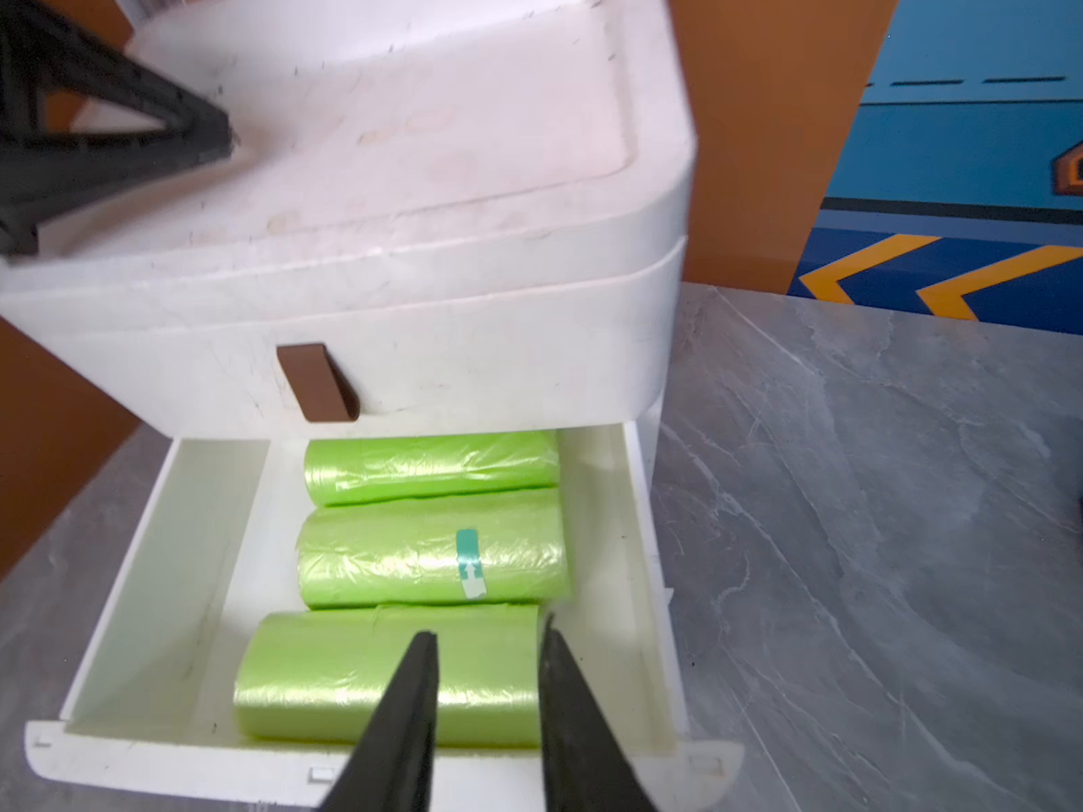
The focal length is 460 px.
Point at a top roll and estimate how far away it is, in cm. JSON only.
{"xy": [378, 469], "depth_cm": 23.7}
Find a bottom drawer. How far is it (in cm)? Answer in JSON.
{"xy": [192, 555], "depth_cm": 25.1}
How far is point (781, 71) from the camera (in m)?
0.31
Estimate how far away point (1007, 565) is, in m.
0.27
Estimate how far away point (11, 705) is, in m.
0.35
